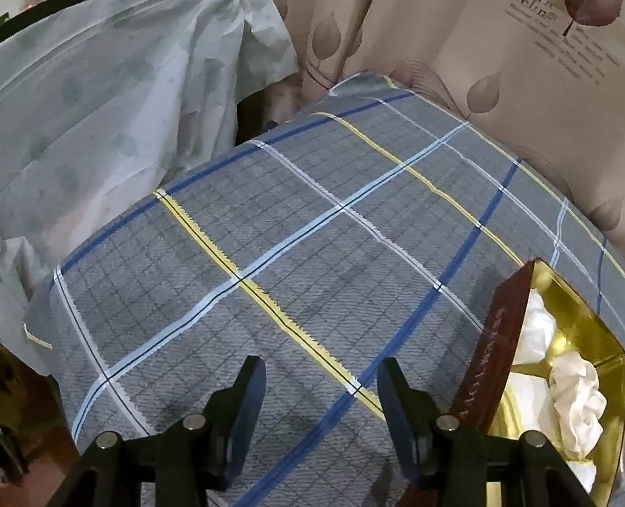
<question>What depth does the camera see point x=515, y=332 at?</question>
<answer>roughly 6.3in</answer>
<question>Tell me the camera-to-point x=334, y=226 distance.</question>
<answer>roughly 9.5in</answer>
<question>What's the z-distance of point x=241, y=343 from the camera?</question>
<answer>roughly 6.9in</answer>
